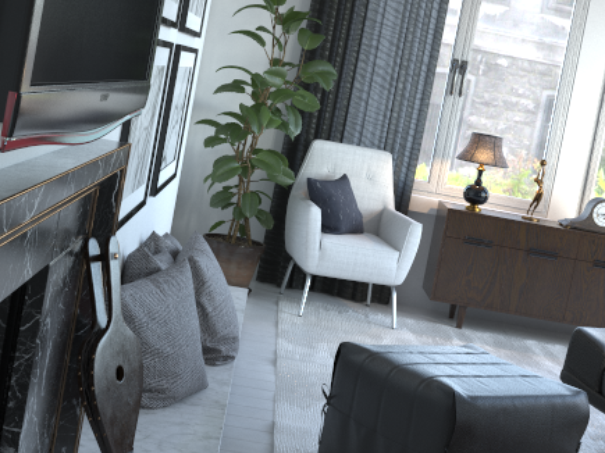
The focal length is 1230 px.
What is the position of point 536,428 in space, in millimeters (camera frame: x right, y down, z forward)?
(661, 571, 3476)

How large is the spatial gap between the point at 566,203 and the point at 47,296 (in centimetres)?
484

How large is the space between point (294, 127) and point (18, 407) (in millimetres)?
3812

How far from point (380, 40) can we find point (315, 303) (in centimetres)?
142

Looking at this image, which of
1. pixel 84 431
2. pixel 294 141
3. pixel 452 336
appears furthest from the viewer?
pixel 294 141

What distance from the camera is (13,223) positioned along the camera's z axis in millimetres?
1591

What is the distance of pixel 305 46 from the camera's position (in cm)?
585

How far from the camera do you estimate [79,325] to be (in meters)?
2.67

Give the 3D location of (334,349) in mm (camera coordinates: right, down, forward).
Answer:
(139, 526, 5312)

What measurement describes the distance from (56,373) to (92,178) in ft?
1.70

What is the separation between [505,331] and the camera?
21.3 ft

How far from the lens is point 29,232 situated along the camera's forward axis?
1.96 m

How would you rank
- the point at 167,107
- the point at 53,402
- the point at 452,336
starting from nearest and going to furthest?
the point at 53,402 < the point at 167,107 < the point at 452,336

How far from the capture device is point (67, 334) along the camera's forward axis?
2602mm

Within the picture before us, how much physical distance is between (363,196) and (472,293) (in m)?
0.75

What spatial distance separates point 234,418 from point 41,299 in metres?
1.90

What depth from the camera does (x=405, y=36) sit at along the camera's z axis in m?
6.42

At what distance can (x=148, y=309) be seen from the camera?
3.45 m

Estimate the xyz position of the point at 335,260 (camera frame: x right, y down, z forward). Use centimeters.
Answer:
(16, 16, 589)

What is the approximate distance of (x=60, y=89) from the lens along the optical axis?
4.88ft

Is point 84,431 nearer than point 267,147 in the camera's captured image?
Yes

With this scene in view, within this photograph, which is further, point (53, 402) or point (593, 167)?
point (593, 167)

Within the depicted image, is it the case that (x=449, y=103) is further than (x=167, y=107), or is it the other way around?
(x=449, y=103)
